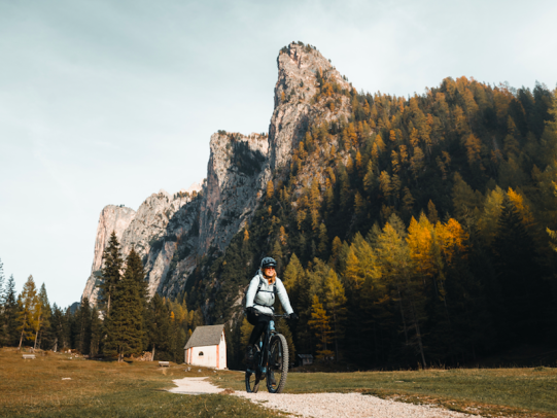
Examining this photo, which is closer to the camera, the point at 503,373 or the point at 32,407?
the point at 32,407

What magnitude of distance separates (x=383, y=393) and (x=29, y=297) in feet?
264

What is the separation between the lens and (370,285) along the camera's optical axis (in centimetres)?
5145

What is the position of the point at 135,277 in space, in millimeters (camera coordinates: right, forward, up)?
(-24296, 58555, -11625)

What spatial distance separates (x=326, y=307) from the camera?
5467 centimetres

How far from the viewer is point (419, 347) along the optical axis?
40743 mm

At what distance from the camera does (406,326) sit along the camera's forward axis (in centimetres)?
4315

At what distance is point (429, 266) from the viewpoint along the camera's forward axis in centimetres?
4792

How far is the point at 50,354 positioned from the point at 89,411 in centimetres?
5606

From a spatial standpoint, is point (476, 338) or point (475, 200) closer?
point (476, 338)

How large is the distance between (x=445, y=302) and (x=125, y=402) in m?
38.9

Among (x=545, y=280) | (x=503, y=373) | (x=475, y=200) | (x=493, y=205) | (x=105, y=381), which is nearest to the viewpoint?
(x=503, y=373)

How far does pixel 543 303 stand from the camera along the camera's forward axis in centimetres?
3861

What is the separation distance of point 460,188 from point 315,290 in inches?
1609

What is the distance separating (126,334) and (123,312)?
2882 millimetres

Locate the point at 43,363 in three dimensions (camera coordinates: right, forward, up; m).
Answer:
(-26.22, 38.01, -17.31)

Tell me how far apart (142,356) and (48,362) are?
82.4 feet

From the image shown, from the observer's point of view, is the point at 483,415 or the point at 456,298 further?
the point at 456,298

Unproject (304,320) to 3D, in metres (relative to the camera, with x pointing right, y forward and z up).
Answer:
(4.42, 62.24, -19.62)

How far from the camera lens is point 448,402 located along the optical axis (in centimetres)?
1010

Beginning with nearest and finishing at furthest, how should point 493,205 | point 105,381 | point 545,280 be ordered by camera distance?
point 105,381
point 545,280
point 493,205

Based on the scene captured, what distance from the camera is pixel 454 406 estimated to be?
30.8ft

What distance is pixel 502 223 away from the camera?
45.6 metres
